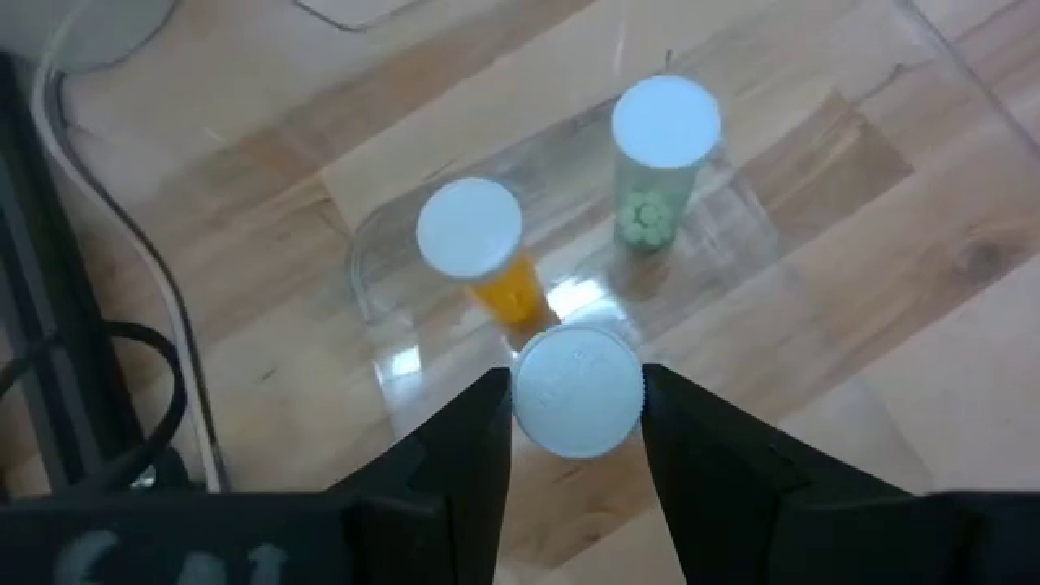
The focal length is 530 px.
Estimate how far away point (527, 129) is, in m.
0.21
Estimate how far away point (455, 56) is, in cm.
22.0
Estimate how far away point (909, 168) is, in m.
0.18
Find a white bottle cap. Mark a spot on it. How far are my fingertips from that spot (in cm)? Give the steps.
Where the fingertips would meet: at (573, 390), depth ≈ 11.0 cm
White bottle cap: at (472, 218), depth ≈ 13.2 cm
Ahead = object depth − fingertip depth = 13.2 − 11.0 = 2.2 cm
Right of the fingertips ≈ -2.3 cm
Down from the fingertips ≈ -3.9 cm
Straight-line distance = √(ahead² + right² + down²) = √(2.2² + (-2.3)² + (-3.9)²) = 5.0 cm
